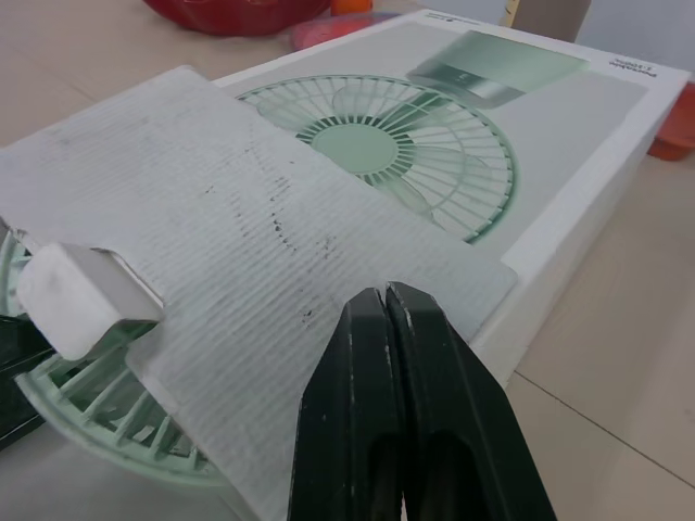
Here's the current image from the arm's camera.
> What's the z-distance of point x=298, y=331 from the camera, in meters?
Depth: 0.099 meters.
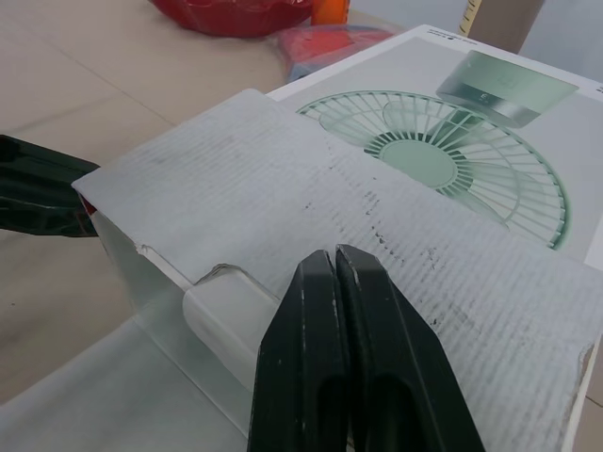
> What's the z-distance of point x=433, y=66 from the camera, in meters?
Depth: 0.206 meters.
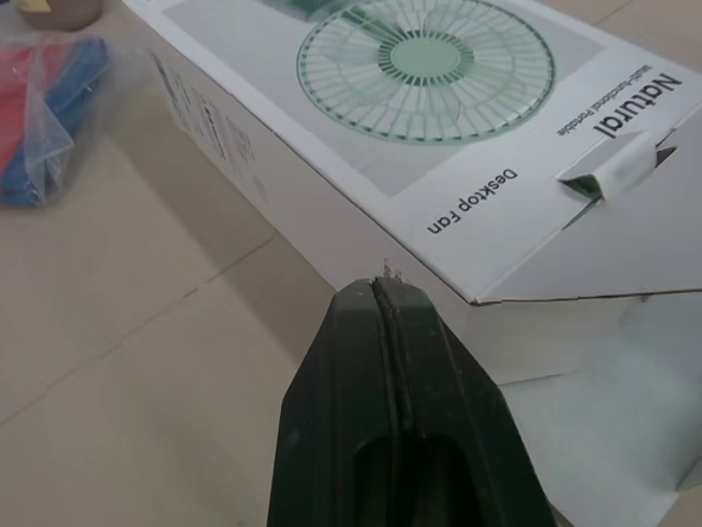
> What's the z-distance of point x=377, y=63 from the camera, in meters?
Depth: 0.200 meters.
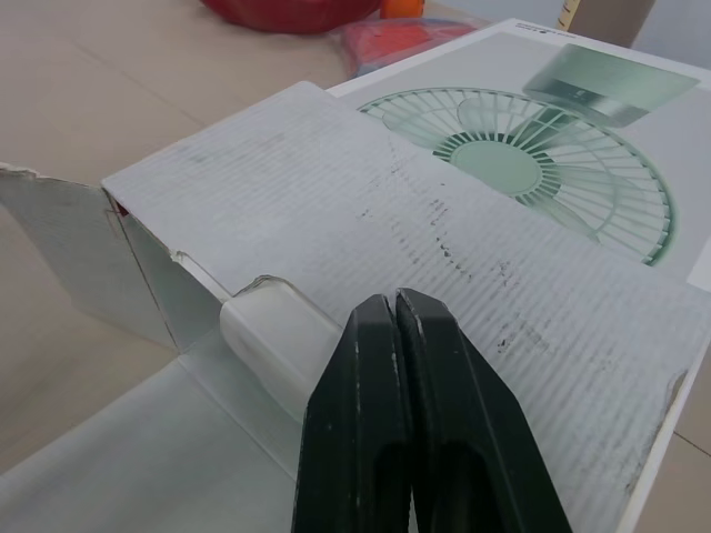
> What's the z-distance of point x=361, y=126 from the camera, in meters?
Depth: 0.154 meters.
